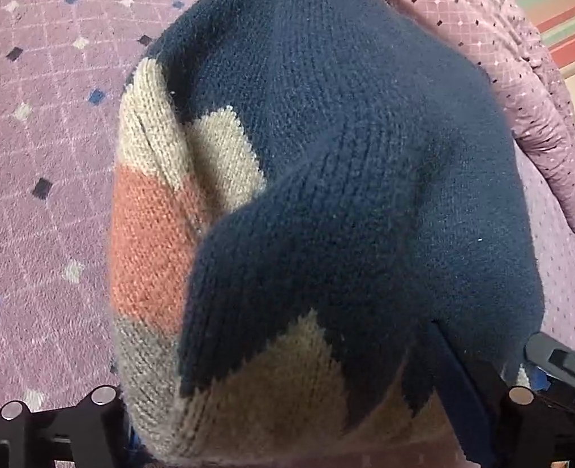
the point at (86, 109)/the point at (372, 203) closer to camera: point at (372, 203)
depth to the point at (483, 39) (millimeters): 425
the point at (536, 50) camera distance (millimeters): 581
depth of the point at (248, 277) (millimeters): 74
